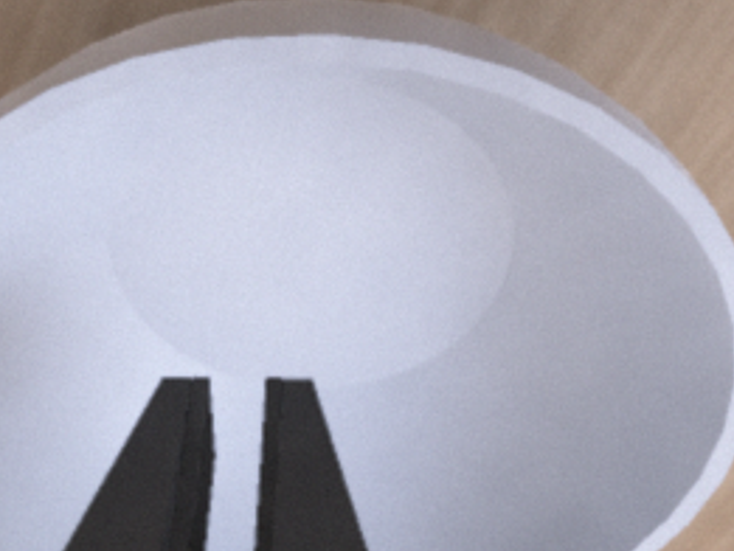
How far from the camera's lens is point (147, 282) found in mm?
177

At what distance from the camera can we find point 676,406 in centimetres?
16.4

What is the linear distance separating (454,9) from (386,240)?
36 mm

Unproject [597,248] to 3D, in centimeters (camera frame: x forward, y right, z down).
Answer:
(16.5, 3.1, -0.4)

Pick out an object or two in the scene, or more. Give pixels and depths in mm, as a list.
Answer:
- bowl (344, 260): 175 mm

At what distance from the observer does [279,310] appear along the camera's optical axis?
0.596 ft

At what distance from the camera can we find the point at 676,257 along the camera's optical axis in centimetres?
15.2

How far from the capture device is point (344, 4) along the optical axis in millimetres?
123

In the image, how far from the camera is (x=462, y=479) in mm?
190

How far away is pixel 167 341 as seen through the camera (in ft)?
0.61

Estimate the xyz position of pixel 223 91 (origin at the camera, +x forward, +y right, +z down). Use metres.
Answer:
(0.155, -0.019, -0.024)

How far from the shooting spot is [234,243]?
0.566ft
